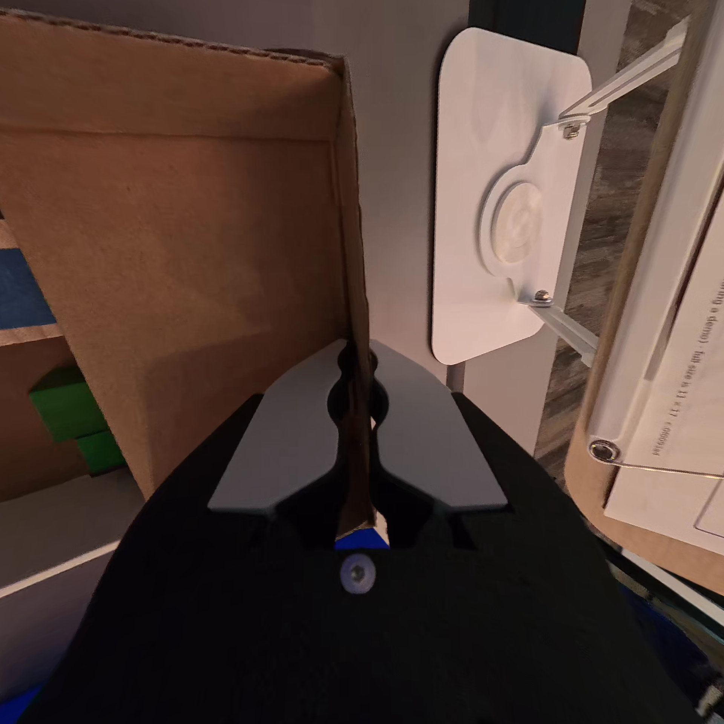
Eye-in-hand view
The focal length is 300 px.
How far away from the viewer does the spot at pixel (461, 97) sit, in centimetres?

Depth: 19.5 cm.

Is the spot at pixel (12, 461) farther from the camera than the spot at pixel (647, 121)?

no

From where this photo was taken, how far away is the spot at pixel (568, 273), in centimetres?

Depth: 32.8 cm.

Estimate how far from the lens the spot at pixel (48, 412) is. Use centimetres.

Close to 12.7 cm.

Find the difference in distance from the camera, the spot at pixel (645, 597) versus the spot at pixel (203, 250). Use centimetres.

Depth difference is 261.7 cm.

